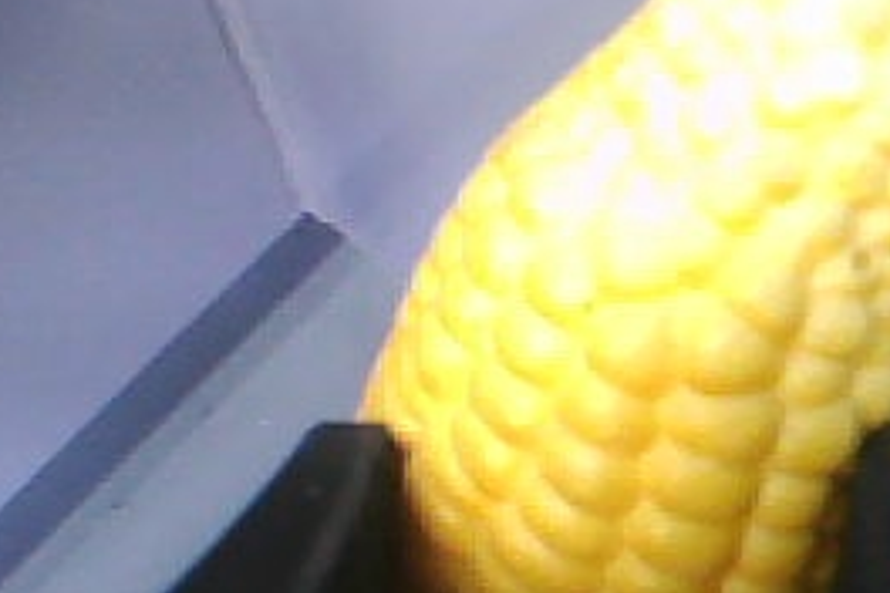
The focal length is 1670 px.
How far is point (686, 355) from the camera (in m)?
0.109
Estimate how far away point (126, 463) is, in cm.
116.5
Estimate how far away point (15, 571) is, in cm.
112.7
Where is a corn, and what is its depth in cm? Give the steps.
Pixel: (665, 315)
Edges: (405, 306), (862, 436)
Apparent span = sqrt((862 - 405)^2 + (436 - 306)^2) = 475 px
Actual span: about 3.4 cm
Distance = focal length * actual span / apparent span = 1670 * 3.4 / 475 = 12.0 cm
